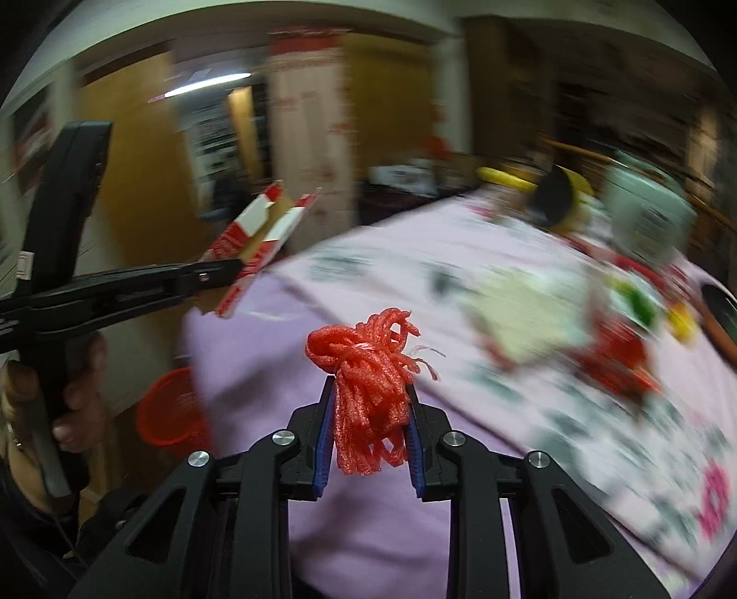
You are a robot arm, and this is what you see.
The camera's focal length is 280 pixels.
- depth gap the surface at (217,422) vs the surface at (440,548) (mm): 87
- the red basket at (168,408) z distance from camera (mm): 533
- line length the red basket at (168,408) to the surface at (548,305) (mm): 766
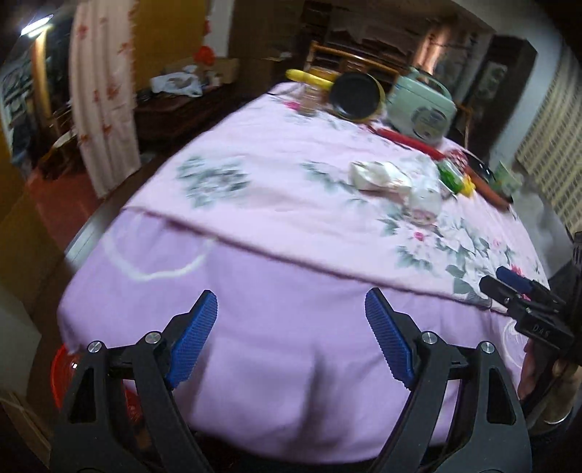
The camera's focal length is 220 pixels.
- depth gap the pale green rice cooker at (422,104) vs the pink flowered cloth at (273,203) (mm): 198
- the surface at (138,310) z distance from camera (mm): 159
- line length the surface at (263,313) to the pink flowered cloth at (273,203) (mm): 134
